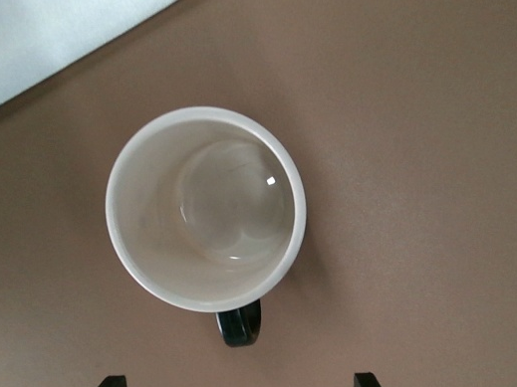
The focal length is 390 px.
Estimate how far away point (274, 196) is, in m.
0.26
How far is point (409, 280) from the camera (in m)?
0.26
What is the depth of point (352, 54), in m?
0.24
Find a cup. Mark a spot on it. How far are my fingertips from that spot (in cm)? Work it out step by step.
Where the fingertips would meet: at (241, 379), depth ≈ 16.4 cm
Cup: at (206, 210), depth ≈ 26.5 cm
Ahead = object depth - fingertip depth = 26.5 - 16.4 = 10.1 cm
Right of the fingertips ≈ -3.1 cm
Down from the fingertips ≈ -8.0 cm
Total distance = √(ahead² + right² + down²) = √(10.1² + (-3.1)² + (-8.0)²) = 13.3 cm
